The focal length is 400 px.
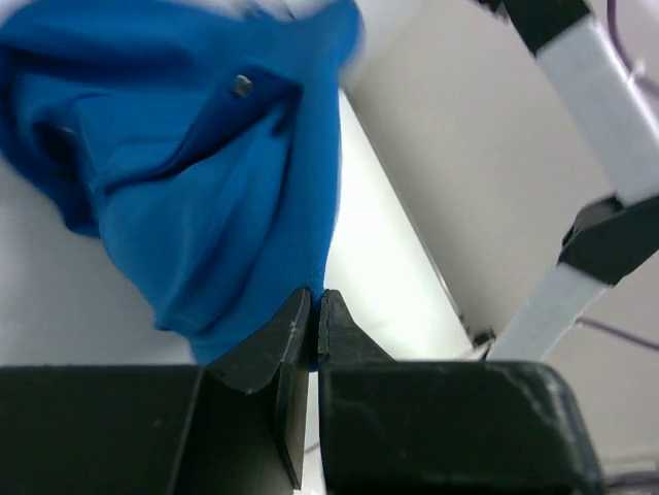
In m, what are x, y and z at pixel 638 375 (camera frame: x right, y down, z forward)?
(0.573, 0.229, 0.743)

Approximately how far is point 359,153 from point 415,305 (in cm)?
37.5

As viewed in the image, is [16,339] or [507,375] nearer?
[507,375]

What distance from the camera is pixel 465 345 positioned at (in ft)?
2.738

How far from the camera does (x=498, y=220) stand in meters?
0.867

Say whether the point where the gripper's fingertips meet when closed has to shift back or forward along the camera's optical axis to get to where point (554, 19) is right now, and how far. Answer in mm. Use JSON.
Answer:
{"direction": "forward", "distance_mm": 178}

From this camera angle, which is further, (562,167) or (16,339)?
(562,167)

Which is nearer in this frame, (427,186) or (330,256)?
(330,256)

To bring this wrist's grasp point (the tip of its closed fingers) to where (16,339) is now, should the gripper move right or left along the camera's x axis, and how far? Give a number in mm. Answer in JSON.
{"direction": "left", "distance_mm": 243}

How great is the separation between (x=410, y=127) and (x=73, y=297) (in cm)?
83.2

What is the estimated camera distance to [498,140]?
0.842 meters

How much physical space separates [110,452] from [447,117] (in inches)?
38.63

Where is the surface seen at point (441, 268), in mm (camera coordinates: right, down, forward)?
(264, 37, 974)

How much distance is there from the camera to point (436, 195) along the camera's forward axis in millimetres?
961

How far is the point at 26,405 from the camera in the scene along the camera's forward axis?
33mm

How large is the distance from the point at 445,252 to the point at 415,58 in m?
0.465

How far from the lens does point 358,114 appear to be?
1.082 meters

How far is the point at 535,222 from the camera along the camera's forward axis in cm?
81.6

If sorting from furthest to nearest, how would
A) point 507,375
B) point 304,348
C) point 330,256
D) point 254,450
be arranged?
point 330,256, point 304,348, point 254,450, point 507,375

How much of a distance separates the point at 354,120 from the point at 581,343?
2.305 ft

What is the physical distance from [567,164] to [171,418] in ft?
2.893

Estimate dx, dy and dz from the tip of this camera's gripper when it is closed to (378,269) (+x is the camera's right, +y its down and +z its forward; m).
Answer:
(0.093, 0.015, 0.613)

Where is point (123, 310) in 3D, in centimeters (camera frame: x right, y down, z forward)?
(-19.7, 5.4, 37.7)

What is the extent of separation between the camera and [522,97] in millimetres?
797

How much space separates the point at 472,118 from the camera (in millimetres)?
874

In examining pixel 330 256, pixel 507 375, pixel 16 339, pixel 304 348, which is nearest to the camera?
pixel 507 375

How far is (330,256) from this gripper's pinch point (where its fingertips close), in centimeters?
54.0
